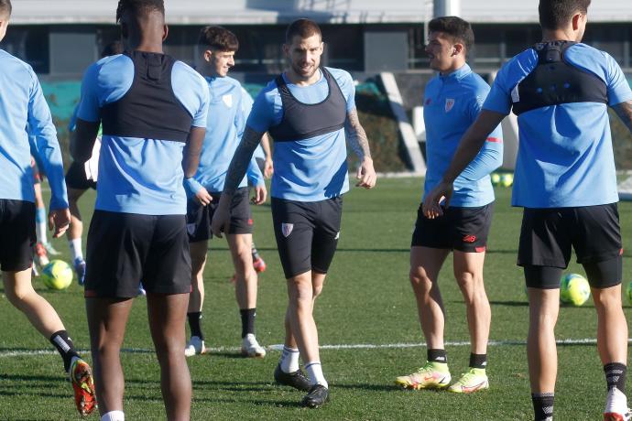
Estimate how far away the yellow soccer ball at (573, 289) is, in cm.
2029.7
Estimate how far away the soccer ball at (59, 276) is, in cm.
2254.7
